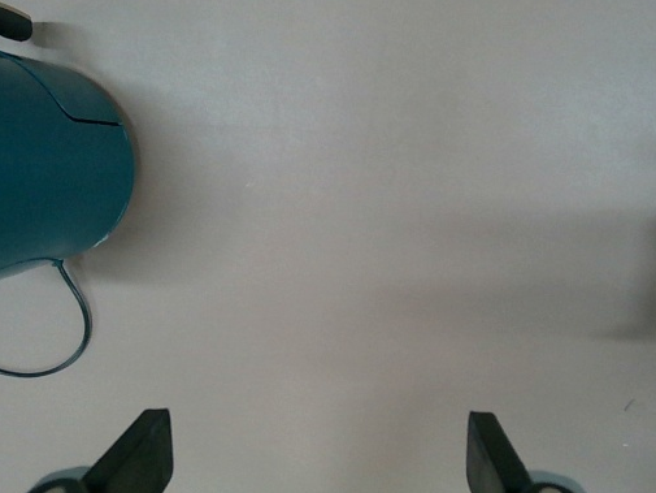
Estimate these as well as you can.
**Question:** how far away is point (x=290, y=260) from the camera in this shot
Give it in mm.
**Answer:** Roughly 636 millimeters.

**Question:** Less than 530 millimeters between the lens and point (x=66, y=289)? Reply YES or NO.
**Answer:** NO.

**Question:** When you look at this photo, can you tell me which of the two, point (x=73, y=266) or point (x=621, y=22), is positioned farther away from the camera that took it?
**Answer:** Point (x=73, y=266).

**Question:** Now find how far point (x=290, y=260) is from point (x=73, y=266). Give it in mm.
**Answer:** Roughly 279 millimeters.

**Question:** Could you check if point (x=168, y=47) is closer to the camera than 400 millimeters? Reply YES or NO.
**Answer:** NO.

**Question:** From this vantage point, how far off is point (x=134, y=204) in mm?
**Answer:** Roughly 637 millimeters.

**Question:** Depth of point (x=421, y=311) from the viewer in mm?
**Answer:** Roughly 637 millimeters.

